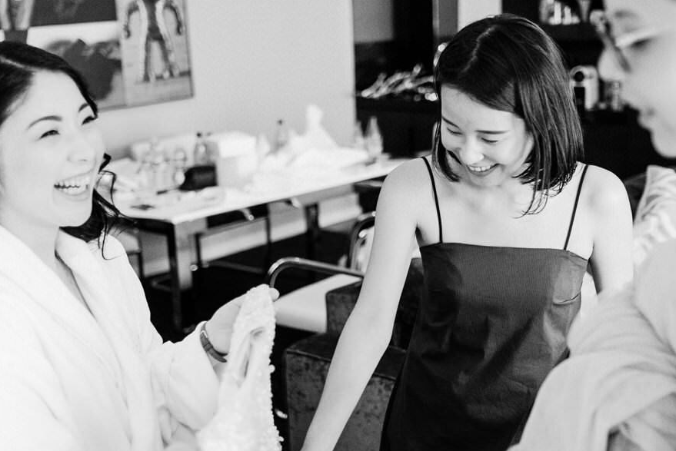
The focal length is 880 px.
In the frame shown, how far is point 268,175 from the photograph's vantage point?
5.36 metres

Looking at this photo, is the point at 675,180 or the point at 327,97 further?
the point at 327,97

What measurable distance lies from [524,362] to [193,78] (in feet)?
16.6

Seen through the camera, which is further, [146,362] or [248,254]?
[248,254]

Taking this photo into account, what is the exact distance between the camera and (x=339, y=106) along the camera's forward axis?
7625mm

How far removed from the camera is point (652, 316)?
885 mm

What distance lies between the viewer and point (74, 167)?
148 centimetres

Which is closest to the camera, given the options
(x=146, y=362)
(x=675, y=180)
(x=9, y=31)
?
(x=146, y=362)

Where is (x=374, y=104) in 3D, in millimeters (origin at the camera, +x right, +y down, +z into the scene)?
(310, -1041, 7541)

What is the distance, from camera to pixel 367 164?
19.2 feet

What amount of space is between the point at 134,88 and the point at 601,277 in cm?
482

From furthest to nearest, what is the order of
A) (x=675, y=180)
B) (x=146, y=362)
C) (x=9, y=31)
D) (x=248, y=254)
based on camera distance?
(x=248, y=254)
(x=9, y=31)
(x=675, y=180)
(x=146, y=362)

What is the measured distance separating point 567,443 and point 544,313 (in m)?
0.86

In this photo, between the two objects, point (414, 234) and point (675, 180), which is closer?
point (414, 234)

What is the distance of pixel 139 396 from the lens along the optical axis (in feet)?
4.99

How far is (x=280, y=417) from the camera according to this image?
11.2ft

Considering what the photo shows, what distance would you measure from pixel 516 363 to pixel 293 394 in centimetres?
143

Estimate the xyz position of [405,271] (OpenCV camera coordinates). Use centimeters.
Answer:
(14, 9, 181)

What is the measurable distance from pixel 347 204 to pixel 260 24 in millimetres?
1773

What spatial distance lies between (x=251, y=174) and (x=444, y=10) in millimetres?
3269

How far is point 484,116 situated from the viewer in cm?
168

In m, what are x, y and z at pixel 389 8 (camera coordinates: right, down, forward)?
(0.47, -1.97, 8.00)

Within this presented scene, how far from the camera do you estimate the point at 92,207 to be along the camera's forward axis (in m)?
1.75
